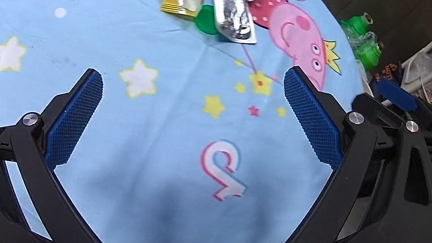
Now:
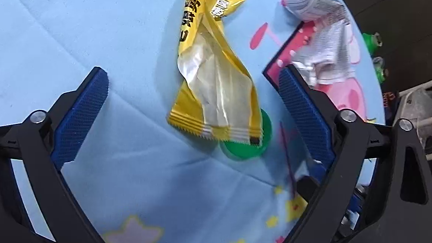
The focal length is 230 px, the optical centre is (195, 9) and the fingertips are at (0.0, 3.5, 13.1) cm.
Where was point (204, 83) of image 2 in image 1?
out of view
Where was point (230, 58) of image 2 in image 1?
out of view
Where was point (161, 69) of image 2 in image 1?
out of view
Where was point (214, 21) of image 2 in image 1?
out of view
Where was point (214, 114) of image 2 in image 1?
[184, 3]
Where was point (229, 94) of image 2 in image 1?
out of view
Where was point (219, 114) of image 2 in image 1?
[188, 4]
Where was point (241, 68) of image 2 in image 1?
out of view
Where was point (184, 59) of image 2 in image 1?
out of view
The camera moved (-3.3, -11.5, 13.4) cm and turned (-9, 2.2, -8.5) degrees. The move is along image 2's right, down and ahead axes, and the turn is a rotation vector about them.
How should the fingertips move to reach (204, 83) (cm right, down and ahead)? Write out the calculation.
Same point in image 1: out of view, so can't triangulate
Estimated depth ≈ 12.1 cm
Right of the camera = (x - centre x) · depth / focal length = (204 - 195) · 12.1 / 230 = 0.5 cm
Down from the camera = (y - centre y) · depth / focal length = (83 - 9) · 12.1 / 230 = 3.9 cm
From the fingertips = (right, down, depth) - fingertips = (0.5, 3.9, 12.1) - (0.0, 3.5, 13.1) = (0.5, 0.4, -1.0) cm
Is that point where the fingertips would close? yes
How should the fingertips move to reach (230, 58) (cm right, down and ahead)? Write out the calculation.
Same point in image 1: out of view, so can't triangulate
Estimated depth ≈ 12.6 cm
Right of the camera = (x - centre x) · depth / focal length = (230 - 195) · 12.6 / 230 = 1.9 cm
Down from the camera = (y - centre y) · depth / focal length = (58 - 9) · 12.6 / 230 = 2.7 cm
From the fingertips = (right, down, depth) - fingertips = (1.9, 2.7, 12.6) - (0.0, 3.5, 13.1) = (1.9, -0.8, -0.5) cm
Is that point where the fingertips would close? yes
